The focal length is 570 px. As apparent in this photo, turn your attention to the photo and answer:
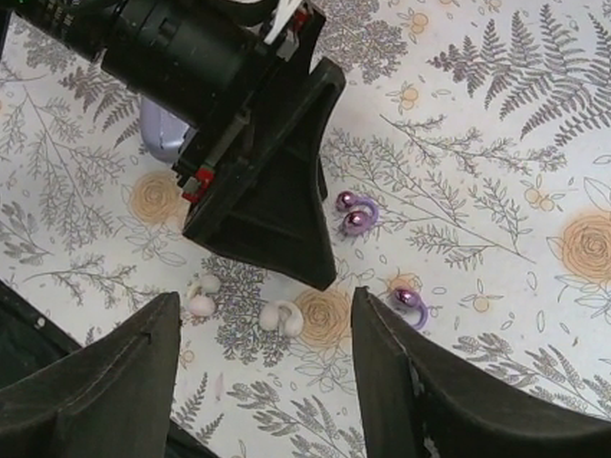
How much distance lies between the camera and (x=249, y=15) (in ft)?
0.874

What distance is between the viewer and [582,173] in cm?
36.4

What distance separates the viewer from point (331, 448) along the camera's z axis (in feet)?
1.112

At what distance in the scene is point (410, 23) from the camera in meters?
0.411

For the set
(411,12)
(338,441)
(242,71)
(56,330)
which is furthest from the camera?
(411,12)

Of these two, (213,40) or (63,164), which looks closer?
(213,40)

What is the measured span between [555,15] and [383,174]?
16.3 centimetres

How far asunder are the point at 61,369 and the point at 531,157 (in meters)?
0.343

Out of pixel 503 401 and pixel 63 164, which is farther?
pixel 63 164

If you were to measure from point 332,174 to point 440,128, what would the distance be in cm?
7.8

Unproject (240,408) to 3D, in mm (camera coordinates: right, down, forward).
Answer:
(-41, 113, 353)

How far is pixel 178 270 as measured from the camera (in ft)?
1.259

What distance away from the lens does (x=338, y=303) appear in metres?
0.362

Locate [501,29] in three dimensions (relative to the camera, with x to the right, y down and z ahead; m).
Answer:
(0.135, -0.139, 0.399)

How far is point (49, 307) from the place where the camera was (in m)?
0.390

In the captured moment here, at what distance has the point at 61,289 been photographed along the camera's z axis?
1.289 ft

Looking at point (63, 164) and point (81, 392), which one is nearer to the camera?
point (81, 392)

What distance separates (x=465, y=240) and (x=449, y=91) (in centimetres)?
10.6

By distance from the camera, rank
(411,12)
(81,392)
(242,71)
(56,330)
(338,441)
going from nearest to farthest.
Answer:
(81,392)
(242,71)
(338,441)
(56,330)
(411,12)

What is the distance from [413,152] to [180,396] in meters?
0.222

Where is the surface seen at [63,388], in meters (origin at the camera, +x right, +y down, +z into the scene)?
(-0.037, 0.024, 0.083)

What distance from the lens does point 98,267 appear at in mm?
393

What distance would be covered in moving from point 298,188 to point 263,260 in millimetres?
44
